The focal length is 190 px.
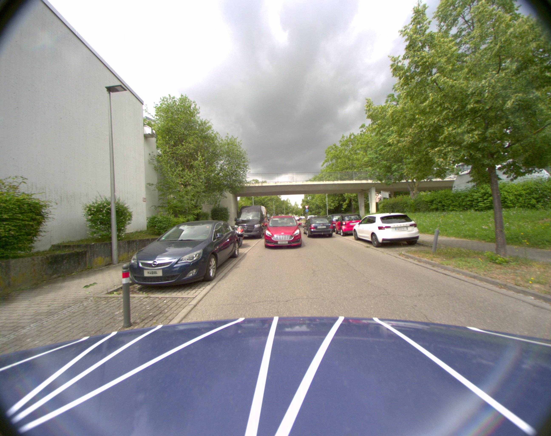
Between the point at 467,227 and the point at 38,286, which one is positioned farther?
the point at 467,227

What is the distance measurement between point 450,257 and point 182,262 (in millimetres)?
7669

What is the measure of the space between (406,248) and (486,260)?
3873mm

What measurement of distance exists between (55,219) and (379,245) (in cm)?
1166

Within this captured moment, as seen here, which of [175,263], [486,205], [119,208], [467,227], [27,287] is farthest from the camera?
[486,205]

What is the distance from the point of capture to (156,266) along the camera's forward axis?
3.99m

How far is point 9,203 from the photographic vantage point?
14.1 feet

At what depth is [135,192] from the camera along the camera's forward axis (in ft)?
33.2

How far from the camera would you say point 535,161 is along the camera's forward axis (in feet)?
16.3

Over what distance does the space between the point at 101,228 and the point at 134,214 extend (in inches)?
142

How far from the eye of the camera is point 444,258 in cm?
606

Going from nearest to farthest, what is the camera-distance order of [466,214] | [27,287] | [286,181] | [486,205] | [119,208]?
[27,287], [119,208], [486,205], [466,214], [286,181]

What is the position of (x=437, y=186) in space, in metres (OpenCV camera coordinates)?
(22.58, -4.66, 27.17)

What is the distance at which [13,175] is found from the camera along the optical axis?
17.0ft

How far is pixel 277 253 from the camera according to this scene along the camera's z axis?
8.93m

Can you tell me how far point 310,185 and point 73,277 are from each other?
74.1 ft

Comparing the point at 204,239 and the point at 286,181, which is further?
the point at 286,181

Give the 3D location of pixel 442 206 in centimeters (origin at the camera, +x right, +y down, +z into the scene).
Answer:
(1143, -92, 1330)

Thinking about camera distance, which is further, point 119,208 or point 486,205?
point 486,205

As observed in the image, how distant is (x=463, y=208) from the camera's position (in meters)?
11.9

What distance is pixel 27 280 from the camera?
4516 millimetres

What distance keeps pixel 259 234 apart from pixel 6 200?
10570 millimetres

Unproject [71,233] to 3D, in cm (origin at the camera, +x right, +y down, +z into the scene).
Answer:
(-706, 47, 665)
